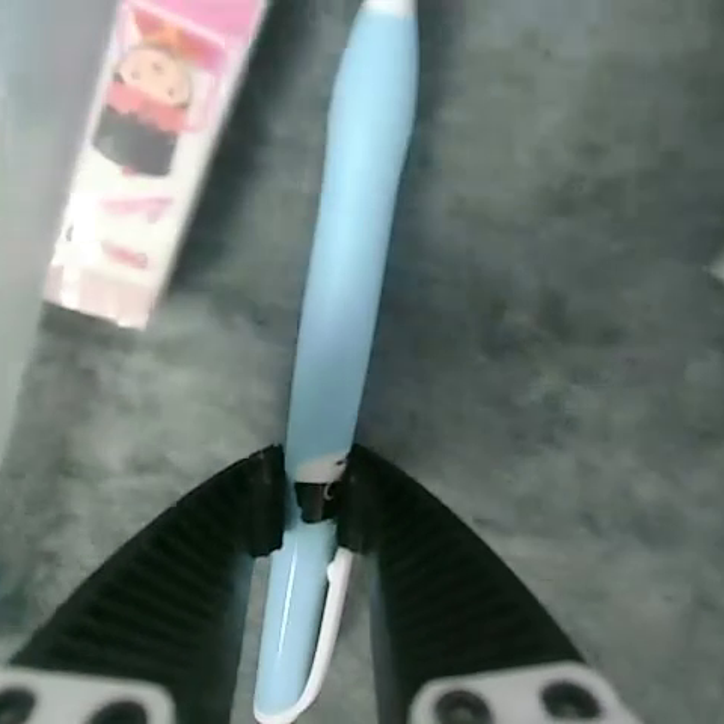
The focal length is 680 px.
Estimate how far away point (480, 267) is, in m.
0.112
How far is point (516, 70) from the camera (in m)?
0.100
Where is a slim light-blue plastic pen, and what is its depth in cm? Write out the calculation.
Position in the image: (350, 288)
Endpoints: (296, 356), (368, 366)
Size in the image = sqrt((368 - 296)^2 + (366 - 356)^2) = 73 px
Actual size ≈ 1.2 cm
Distance from the camera = focal length * actual size / size in the image = 680 * 1.2 / 73 = 11.2 cm
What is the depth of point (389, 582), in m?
0.097
